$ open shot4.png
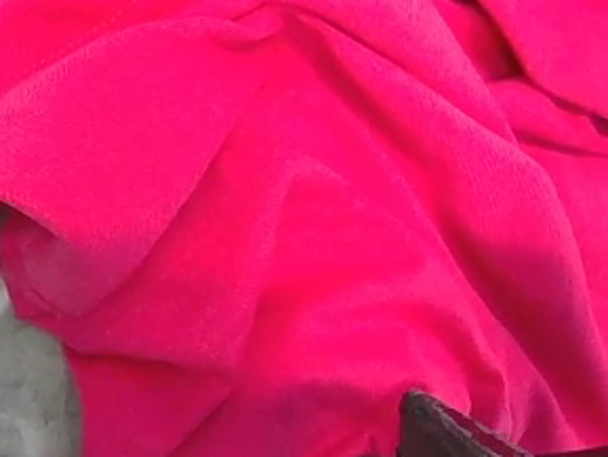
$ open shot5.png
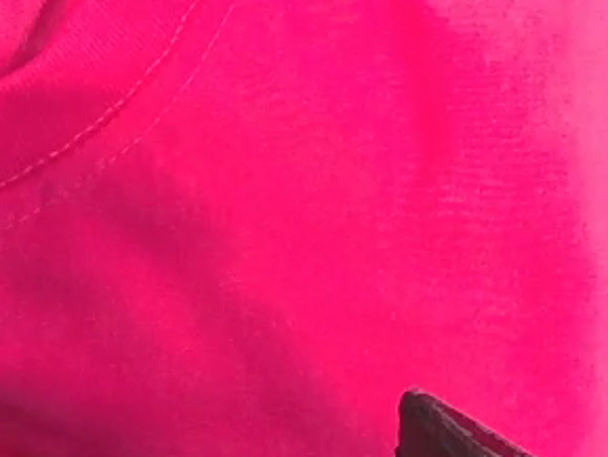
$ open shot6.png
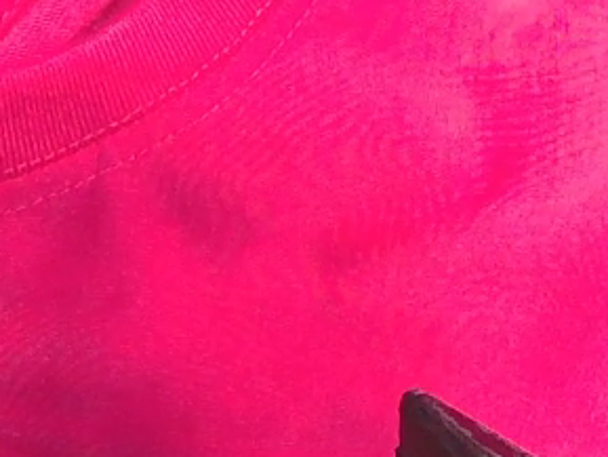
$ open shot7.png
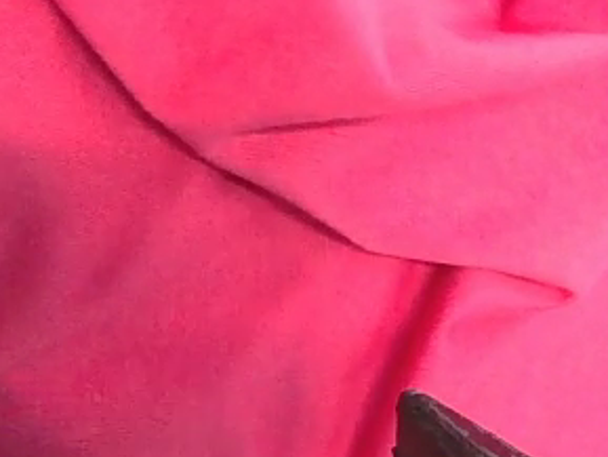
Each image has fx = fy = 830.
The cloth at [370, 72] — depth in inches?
6.0
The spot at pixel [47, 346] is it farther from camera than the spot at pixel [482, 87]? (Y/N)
N
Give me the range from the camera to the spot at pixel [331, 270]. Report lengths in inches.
7.1
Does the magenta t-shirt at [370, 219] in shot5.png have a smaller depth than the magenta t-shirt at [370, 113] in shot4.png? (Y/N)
Y
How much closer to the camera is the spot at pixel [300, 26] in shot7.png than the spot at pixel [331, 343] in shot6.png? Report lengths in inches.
0.9
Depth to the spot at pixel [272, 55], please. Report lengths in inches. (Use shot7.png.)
5.8
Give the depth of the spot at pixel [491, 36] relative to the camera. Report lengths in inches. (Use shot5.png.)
6.7
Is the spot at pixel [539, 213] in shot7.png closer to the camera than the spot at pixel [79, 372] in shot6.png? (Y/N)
N
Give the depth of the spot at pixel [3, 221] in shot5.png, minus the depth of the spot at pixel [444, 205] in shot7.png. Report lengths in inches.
-1.8
